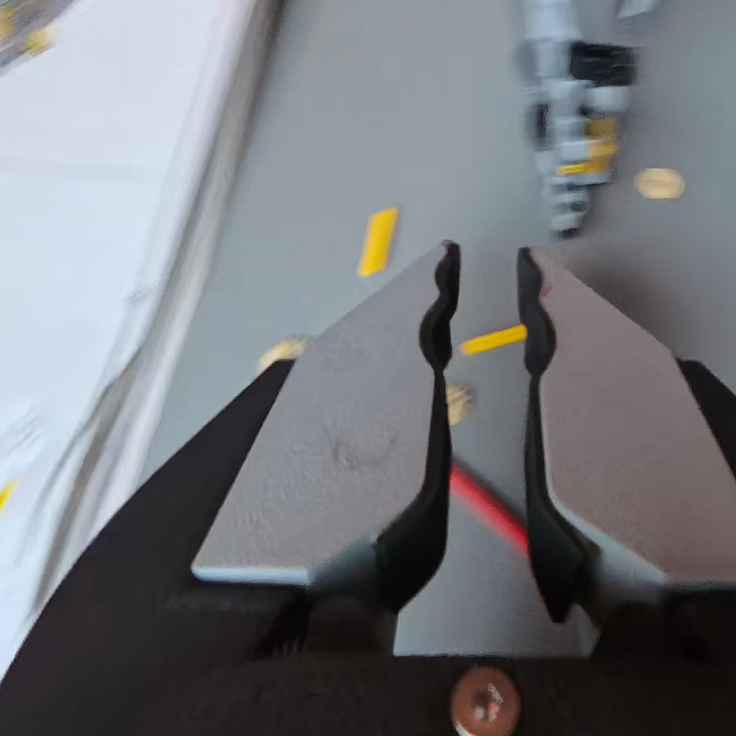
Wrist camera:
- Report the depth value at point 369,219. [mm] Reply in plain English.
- In camera coordinates, point 369,219 has a depth of 204 millimetres.
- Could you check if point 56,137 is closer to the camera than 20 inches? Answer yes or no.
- yes
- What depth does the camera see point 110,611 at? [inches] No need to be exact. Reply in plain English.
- Point 110,611 lies at roughly 3 inches from the camera.
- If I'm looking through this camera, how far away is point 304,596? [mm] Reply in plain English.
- From the lens, point 304,596 is about 69 millimetres away.
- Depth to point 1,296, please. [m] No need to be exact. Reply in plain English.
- The distance between the lens and point 1,296 is 0.21 metres.
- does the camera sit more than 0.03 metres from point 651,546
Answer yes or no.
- yes
